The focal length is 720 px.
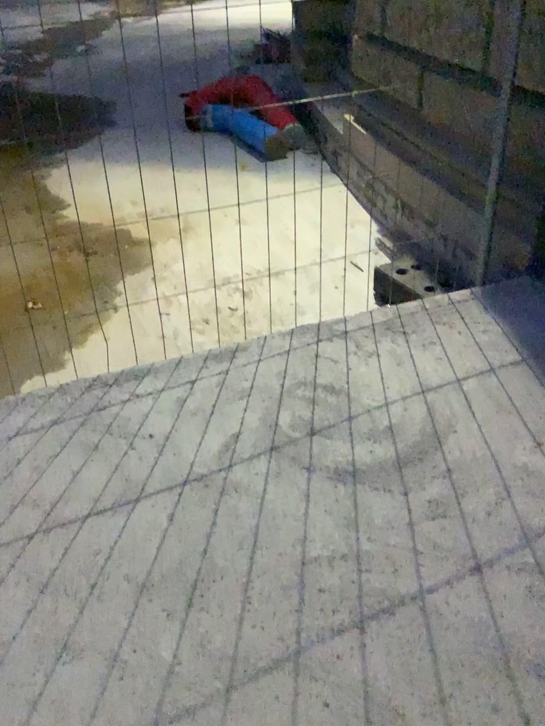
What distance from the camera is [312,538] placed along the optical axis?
1785mm

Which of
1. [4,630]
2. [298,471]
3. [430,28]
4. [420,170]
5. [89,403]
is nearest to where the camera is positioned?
[4,630]

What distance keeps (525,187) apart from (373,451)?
147cm

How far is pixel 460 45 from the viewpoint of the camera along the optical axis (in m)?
3.13

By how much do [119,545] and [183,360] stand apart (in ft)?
2.95

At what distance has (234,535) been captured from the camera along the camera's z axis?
1804 millimetres

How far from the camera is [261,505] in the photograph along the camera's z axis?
1.89 metres

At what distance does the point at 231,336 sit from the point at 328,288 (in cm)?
67

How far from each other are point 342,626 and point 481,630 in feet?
0.97

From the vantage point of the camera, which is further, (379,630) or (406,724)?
(379,630)

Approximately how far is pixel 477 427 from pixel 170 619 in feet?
3.45

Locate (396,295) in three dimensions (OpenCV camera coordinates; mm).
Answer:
(582, -315, 3378)

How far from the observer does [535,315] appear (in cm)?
263

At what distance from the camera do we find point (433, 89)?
3.42m

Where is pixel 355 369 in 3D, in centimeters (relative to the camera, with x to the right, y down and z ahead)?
(28, 2, 239)

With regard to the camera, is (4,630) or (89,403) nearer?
(4,630)

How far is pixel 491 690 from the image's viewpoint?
143 centimetres

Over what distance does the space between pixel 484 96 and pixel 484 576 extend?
2.09m

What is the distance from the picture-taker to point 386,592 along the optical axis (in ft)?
5.37

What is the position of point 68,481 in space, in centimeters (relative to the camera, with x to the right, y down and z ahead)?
(-57, 33, 200)

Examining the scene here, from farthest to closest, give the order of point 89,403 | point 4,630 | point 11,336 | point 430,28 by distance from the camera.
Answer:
point 430,28, point 11,336, point 89,403, point 4,630

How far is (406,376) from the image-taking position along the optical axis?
235cm

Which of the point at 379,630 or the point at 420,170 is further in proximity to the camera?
the point at 420,170
